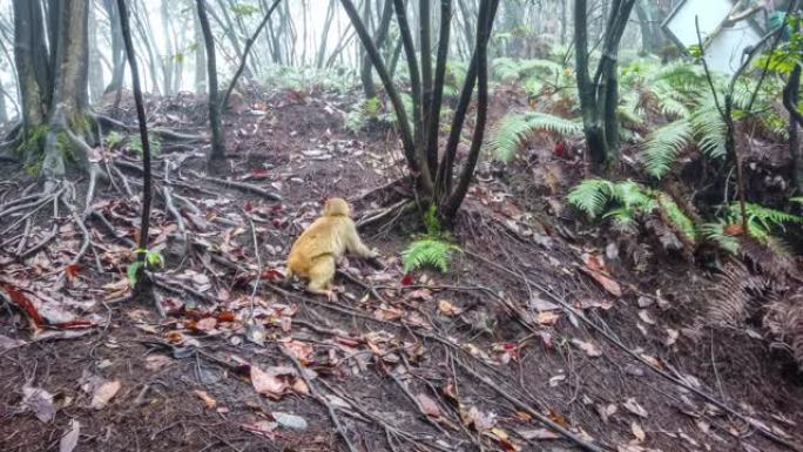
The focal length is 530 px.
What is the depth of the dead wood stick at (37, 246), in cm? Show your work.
Edges: (17, 260), (59, 226)
Actual size ~ 45.2 cm
Size in pixels = sqrt((59 - 17)**2 + (260 - 226)**2) = 54 px
Distance from the camera = focal length * actual size / size in pixels = 530 * 45.2 / 54 = 443.6 cm
